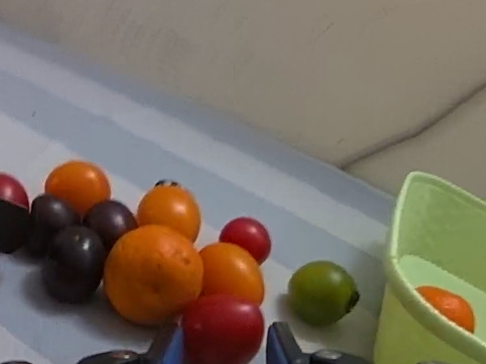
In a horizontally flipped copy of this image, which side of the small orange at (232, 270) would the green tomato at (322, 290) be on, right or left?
left

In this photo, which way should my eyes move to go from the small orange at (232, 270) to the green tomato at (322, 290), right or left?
right

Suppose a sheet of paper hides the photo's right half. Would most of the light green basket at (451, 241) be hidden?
yes

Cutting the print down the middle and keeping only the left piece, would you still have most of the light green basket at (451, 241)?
no

